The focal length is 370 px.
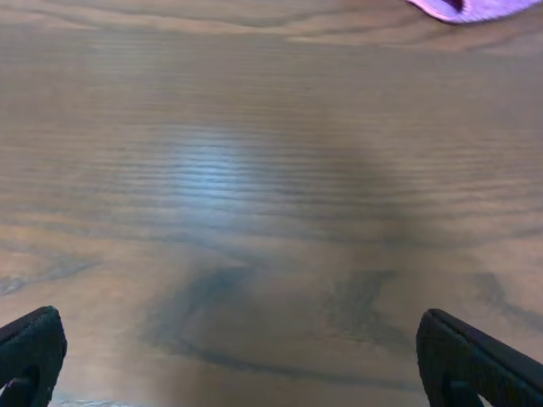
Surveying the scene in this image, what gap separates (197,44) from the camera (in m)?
0.264

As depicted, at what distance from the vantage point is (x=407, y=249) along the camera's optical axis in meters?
0.211

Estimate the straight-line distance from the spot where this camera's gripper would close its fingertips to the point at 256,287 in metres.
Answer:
0.093

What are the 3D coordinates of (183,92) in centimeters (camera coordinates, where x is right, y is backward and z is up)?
(-5.9, -24.1, 7.5)

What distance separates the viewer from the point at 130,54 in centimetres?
25.0

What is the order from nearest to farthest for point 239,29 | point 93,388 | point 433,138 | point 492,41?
1. point 93,388
2. point 433,138
3. point 239,29
4. point 492,41

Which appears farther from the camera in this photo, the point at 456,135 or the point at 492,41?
the point at 492,41

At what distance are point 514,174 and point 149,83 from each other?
0.244 m

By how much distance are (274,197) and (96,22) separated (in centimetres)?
19.3

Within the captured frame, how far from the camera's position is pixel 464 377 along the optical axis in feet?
0.255

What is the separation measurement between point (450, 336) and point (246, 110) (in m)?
0.190

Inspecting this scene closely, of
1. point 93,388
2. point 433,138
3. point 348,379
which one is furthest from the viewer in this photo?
point 433,138

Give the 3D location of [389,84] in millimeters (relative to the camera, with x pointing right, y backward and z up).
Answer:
(84, -272, 86)

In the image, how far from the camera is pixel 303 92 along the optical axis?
0.256 meters

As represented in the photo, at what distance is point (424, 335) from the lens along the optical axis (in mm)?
94

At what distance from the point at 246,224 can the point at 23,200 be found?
0.405 feet

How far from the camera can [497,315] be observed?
0.201 m

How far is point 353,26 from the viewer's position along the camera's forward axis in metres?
0.298

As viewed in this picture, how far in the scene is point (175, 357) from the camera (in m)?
0.166

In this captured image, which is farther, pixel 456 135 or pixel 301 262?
pixel 456 135

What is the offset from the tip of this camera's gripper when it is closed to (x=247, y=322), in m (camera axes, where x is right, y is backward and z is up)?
(-0.003, -0.084, -0.024)

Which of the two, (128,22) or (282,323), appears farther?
(128,22)

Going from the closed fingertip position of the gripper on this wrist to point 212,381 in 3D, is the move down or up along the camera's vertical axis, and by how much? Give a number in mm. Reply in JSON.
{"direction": "down", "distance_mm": 46}

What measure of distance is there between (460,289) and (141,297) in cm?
16.6

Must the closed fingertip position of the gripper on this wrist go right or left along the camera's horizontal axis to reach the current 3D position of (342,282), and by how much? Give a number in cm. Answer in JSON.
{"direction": "right", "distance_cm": 4.6}

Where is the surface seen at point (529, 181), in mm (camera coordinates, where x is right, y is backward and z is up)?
(162, -247, 14)
